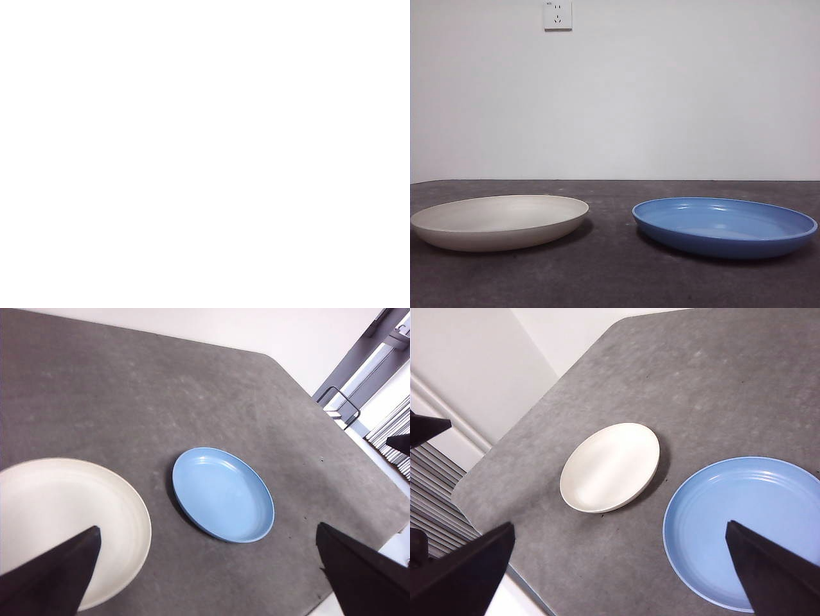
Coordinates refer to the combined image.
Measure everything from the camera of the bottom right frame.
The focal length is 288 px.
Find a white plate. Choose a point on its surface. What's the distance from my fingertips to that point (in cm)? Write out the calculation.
Where the fingertips would meet: at (622, 530), depth ≈ 12.3 cm
White plate: at (610, 467), depth ≈ 54.0 cm
Ahead = object depth − fingertip depth = 54.0 − 12.3 = 41.7 cm
Right of the fingertips ≈ -2.0 cm
Down from the fingertips ≈ -1.6 cm
Straight-line distance = √(ahead² + right² + down²) = √(41.7² + (-2.0)² + (-1.6)²) = 41.8 cm
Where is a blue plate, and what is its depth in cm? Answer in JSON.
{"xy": [751, 502], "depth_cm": 37.8}
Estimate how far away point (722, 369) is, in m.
0.580
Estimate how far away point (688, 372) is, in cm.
62.4
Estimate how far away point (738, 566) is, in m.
0.111
